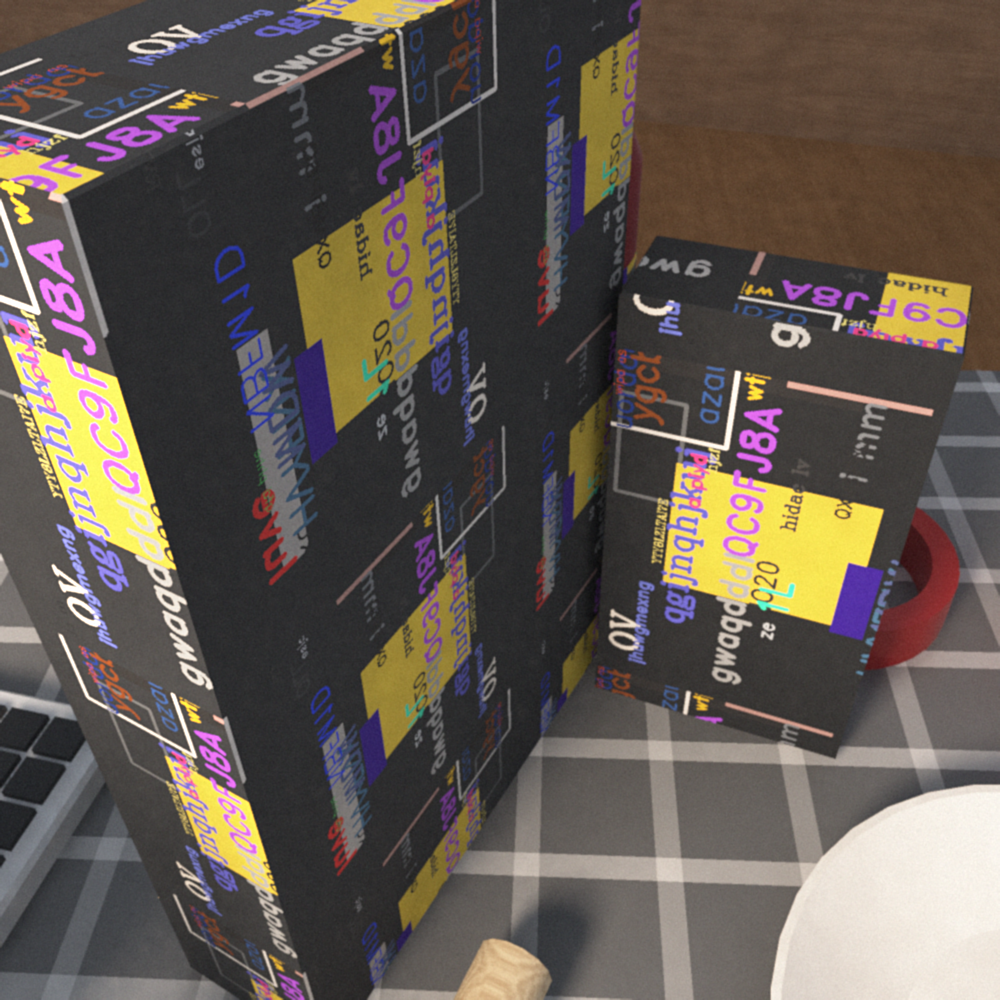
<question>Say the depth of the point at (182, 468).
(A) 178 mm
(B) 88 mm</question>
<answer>A</answer>
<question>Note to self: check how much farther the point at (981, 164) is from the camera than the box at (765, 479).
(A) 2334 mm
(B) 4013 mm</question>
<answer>A</answer>
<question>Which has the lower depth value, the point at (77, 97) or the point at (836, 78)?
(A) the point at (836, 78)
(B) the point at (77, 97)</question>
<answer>B</answer>
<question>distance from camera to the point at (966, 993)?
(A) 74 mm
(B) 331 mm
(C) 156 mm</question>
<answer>B</answer>
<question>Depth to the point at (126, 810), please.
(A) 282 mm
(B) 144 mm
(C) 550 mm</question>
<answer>A</answer>
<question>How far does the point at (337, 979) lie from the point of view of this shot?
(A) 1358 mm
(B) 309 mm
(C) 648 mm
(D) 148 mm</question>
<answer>B</answer>
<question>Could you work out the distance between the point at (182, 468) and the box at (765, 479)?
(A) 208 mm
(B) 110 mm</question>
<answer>A</answer>
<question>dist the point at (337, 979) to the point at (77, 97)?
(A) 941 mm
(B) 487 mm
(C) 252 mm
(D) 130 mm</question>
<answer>C</answer>
